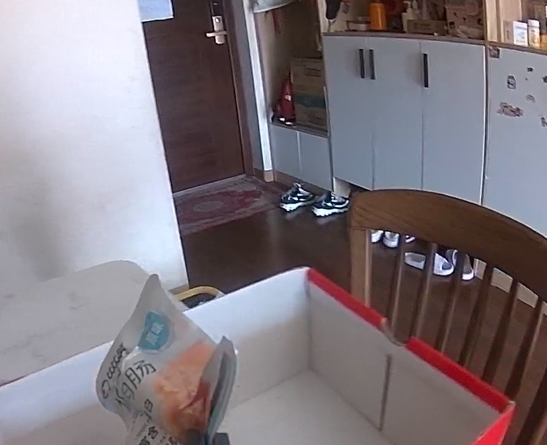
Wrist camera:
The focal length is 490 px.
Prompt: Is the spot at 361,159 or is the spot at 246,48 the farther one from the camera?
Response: The spot at 246,48

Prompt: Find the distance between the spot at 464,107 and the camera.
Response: Approx. 1.8 meters

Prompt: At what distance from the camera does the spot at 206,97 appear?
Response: Approx. 3.1 meters

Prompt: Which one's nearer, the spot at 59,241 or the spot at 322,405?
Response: The spot at 322,405

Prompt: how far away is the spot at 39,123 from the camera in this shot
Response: Approx. 1.2 meters

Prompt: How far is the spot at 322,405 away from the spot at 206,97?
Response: Approx. 2.9 meters

